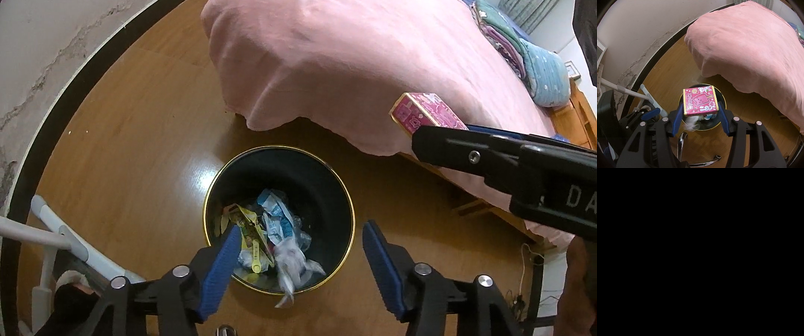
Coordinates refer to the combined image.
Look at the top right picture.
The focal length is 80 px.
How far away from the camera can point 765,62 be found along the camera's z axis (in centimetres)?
20.5

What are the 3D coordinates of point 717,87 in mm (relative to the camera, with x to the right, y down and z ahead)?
(133, 18, 630)

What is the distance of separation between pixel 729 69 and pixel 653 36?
81.8 centimetres

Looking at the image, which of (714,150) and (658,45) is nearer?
(714,150)

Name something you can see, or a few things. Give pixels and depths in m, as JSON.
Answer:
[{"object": "pink ice-cream box", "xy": [700, 102], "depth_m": 0.112}, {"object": "pink blanket", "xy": [746, 45], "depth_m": 0.240}]

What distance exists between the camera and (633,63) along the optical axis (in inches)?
22.91

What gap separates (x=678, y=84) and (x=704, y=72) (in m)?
0.34

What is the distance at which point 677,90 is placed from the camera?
2.212 ft

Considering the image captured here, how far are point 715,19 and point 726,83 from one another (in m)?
0.48

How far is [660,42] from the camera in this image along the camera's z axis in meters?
0.74

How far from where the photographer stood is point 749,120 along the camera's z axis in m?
0.50

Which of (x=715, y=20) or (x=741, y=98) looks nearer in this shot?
(x=715, y=20)

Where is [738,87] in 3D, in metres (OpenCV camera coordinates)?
(0.184, 0.010, 0.353)

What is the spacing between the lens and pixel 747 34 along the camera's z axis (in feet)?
0.89

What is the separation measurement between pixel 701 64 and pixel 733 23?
1.003 feet

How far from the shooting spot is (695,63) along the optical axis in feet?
2.40

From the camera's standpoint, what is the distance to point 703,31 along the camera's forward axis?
297mm

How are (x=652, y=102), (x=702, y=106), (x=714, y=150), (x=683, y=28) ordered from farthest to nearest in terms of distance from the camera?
(x=683, y=28), (x=652, y=102), (x=714, y=150), (x=702, y=106)
